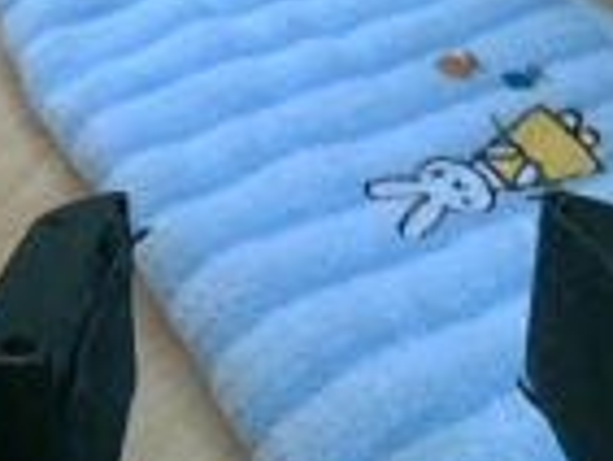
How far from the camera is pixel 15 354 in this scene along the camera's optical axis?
7.4 cm

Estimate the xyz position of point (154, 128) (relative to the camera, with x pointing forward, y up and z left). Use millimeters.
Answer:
(223, 24, 37)

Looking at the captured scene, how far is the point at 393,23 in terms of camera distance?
0.256 m

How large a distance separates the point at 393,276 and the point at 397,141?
0.042 meters

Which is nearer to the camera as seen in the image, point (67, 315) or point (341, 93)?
point (67, 315)

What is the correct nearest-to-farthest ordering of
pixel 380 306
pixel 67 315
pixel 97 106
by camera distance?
pixel 67 315 → pixel 380 306 → pixel 97 106

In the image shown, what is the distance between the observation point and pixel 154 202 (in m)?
0.209

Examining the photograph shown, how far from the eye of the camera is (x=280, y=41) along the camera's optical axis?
0.813ft

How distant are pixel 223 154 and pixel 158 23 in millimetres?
52

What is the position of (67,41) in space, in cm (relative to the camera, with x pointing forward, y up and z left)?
(24.4, 5.0, 6.3)

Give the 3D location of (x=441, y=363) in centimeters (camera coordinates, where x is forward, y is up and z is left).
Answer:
(18.7, -2.6, -2.6)

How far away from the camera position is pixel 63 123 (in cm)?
23.2

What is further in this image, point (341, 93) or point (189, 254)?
point (341, 93)

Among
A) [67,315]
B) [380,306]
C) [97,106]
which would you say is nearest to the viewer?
[67,315]

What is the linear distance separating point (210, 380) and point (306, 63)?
0.301 feet

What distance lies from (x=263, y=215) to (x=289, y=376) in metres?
0.041

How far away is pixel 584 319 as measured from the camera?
9.2 centimetres

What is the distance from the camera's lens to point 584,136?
0.760 ft

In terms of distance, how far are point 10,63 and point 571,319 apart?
0.684ft

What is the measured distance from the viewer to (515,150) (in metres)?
0.229

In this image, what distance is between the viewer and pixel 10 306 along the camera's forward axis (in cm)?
7.9
